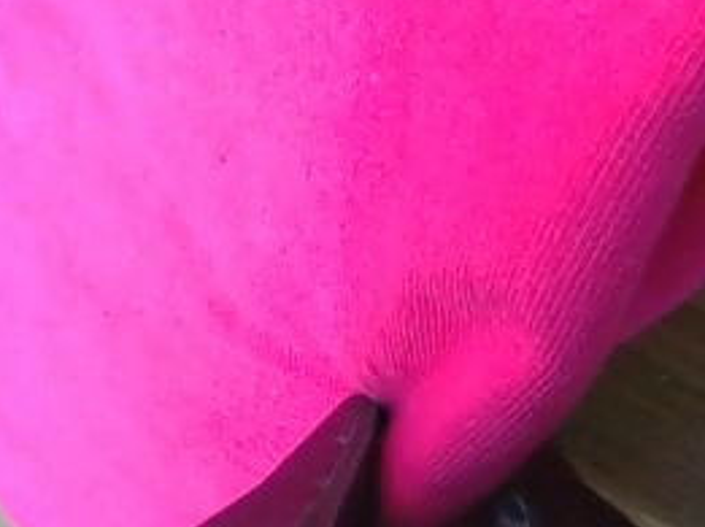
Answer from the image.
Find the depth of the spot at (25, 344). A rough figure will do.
201mm.

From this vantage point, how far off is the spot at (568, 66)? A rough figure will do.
93mm.

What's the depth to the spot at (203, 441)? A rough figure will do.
170mm.

